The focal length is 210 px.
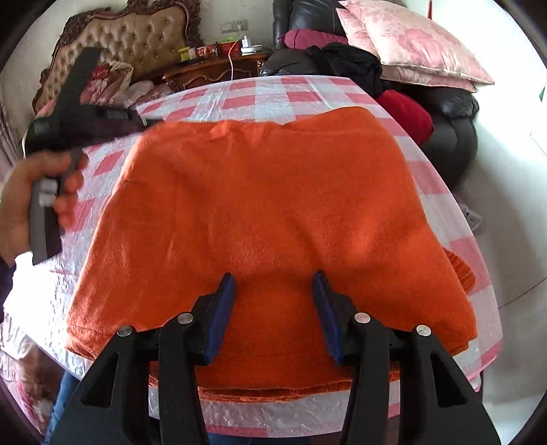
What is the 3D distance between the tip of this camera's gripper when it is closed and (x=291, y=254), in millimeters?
23

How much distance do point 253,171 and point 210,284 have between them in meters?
0.090

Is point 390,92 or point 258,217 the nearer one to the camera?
point 258,217

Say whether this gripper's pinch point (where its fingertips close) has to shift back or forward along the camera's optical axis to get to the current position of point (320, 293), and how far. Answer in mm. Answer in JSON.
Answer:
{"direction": "back", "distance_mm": 31}

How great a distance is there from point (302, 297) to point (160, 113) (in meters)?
0.434

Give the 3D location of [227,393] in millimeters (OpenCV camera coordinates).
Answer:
(-26, 89, 85)

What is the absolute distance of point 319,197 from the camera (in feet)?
0.465

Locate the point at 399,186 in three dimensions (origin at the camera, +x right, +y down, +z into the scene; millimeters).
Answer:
(89, -29, 133)

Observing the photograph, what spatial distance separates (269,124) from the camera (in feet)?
0.619

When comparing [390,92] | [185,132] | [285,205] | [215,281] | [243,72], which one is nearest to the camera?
[215,281]

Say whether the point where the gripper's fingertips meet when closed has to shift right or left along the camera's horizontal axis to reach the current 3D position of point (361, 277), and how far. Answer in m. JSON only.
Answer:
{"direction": "right", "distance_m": 0.048}

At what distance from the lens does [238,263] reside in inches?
4.83

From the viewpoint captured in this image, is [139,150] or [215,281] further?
[139,150]

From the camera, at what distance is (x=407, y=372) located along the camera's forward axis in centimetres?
5.3

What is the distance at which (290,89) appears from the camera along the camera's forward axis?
0.342 meters

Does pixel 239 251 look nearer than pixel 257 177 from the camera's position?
Yes

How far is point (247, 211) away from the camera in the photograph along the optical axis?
141 millimetres

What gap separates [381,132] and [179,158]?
18.4 cm

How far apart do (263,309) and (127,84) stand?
1635 millimetres

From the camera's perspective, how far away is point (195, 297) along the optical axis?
114 millimetres

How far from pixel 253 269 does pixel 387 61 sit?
721 mm

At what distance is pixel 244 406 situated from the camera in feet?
0.302

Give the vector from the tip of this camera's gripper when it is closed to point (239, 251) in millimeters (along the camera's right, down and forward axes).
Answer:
(-23, -22, -3)

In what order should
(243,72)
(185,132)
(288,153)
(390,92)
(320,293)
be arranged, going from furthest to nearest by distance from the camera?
(243,72) → (390,92) → (185,132) → (288,153) → (320,293)

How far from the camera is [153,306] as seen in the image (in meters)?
0.109

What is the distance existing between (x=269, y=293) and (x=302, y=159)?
0.104 meters

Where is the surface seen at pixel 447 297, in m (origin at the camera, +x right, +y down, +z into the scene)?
(0.101, 0.041, 0.089)
